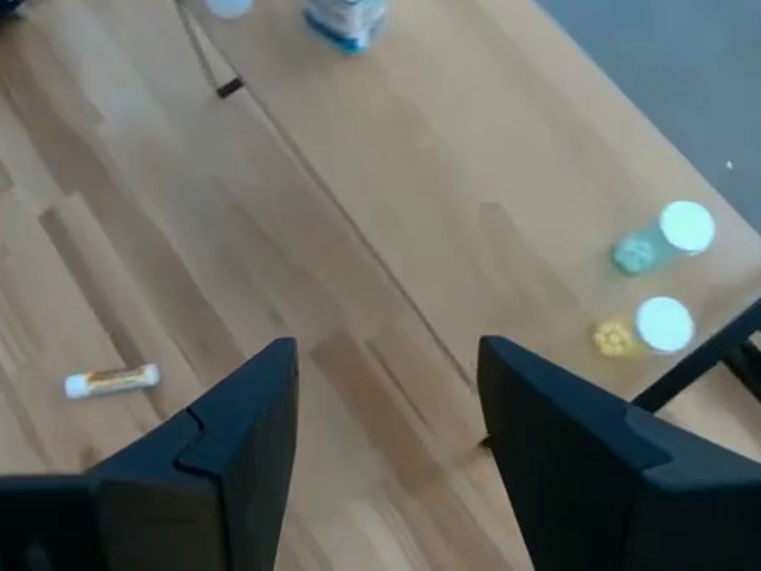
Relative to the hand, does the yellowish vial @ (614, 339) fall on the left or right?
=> Right
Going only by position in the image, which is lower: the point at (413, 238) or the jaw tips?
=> The jaw tips
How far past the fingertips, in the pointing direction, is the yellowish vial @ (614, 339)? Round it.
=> Roughly 19cm
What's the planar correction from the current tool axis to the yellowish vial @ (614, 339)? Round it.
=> Right by 15cm / down by 10cm
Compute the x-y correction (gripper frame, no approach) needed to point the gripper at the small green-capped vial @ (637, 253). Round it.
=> Right by 16cm / down by 5cm
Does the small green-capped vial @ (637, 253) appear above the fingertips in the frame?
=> Yes
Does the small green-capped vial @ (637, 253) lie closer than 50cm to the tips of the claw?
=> Yes
